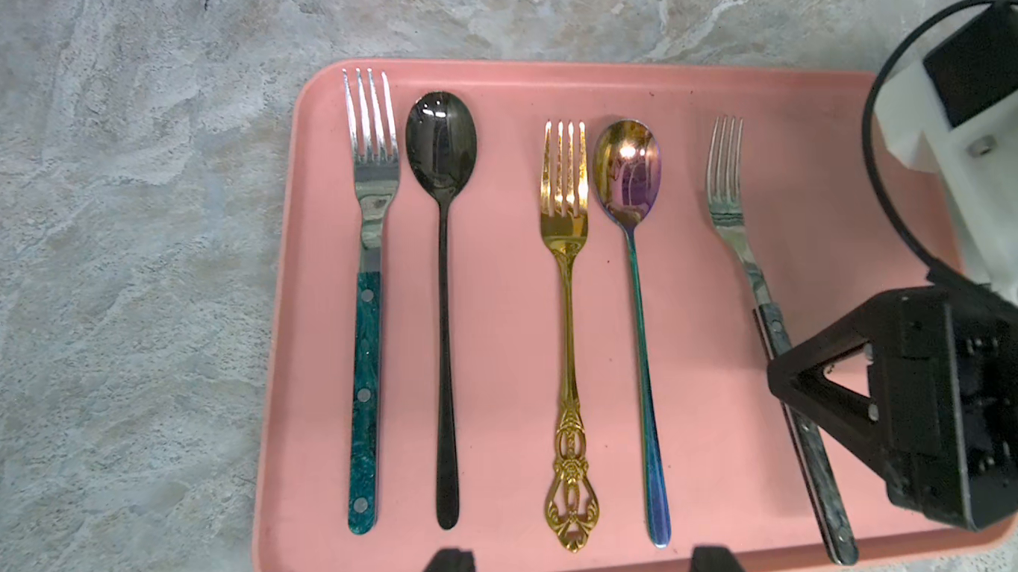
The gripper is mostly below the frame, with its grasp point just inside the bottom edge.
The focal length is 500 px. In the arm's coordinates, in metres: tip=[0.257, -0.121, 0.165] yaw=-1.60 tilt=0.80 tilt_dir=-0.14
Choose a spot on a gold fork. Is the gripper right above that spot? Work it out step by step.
Gold fork: at (573, 511)
Where the gripper would land: (548, 505)
Offset right in the image ≈ 0.012 m
Offset up in the image ≈ -0.003 m
Image right, in the arm's axes = (cos(yaw), sin(yaw)) = (cos(-1.60), sin(-1.60)) = (-0.029, -1.000)
Image up, in the arm's axes = (-sin(yaw), cos(yaw)) = (1.000, -0.029)
Move = offset right * image right + offset up * image up = 0.012 * (-0.029, -1.000) + (-0.003) * (1.000, -0.029) = (-0.003, -0.012) m
Target = tip + move = (0.257, -0.121) + (-0.003, -0.012) = (0.254, -0.133) m
Distance to move = sqrt((-0.003)^2 + (-0.012)^2) = 0.012 m
Lined up (within 0.02 m)? 0.012 < 0.02, so yes
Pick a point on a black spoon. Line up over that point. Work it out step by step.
Black spoon: at (439, 122)
Where the gripper would land: (548, 505)
Offset right in the image ≈ -0.063 m
Offset up in the image ≈ 0.180 m
Image right, in the arm's axes = (cos(yaw), sin(yaw)) = (cos(-1.60), sin(-1.60)) = (-0.029, -1.000)
Image up, in the arm's axes = (-sin(yaw), cos(yaw)) = (1.000, -0.029)
Move = offset right * image right + offset up * image up = -0.063 * (-0.029, -1.000) + 0.180 * (1.000, -0.029) = (0.182, 0.058) m
Target = tip + move = (0.257, -0.121) + (0.182, 0.058) = (0.439, -0.063) m
Distance to move = sqrt(0.182^2 + 0.058^2) = 0.191 m
Lined up to begin with (within 0.02 m)? 0.191 >= 0.02, so no
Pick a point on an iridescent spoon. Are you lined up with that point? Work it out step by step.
Iridescent spoon: at (628, 154)
Where the gripper would land: (548, 505)
Offset right in the image ≈ 0.039 m
Offset up in the image ≈ 0.168 m
Image right, in the arm's axes = (cos(yaw), sin(yaw)) = (cos(-1.60), sin(-1.60)) = (-0.029, -1.000)
Image up, in the arm's axes = (-sin(yaw), cos(yaw)) = (1.000, -0.029)
Move = offset right * image right + offset up * image up = 0.039 * (-0.029, -1.000) + 0.168 * (1.000, -0.029) = (0.167, -0.044) m
Target = tip + move = (0.257, -0.121) + (0.167, -0.044) = (0.424, -0.165) m
Distance to move = sqrt(0.167^2 + (-0.044)^2) = 0.173 m
Lined up (within 0.02 m)? 0.173 >= 0.02, so no
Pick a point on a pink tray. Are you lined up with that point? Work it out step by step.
Pink tray: at (713, 340)
Where the gripper would land: (548, 505)
Offset right in the image ≈ 0.089 m
Offset up in the image ≈ 0.078 m
Image right, in the arm's axes = (cos(yaw), sin(yaw)) = (cos(-1.60), sin(-1.60)) = (-0.029, -1.000)
Image up, in the arm's axes = (-sin(yaw), cos(yaw)) = (1.000, -0.029)
Move = offset right * image right + offset up * image up = 0.089 * (-0.029, -1.000) + 0.078 * (1.000, -0.029) = (0.075, -0.091) m
Target = tip + move = (0.257, -0.121) + (0.075, -0.091) = (0.332, -0.212) m
Distance to move = sqrt(0.075^2 + (-0.091)^2) = 0.118 m
Lined up (within 0.02 m)? 0.118 >= 0.02, so no
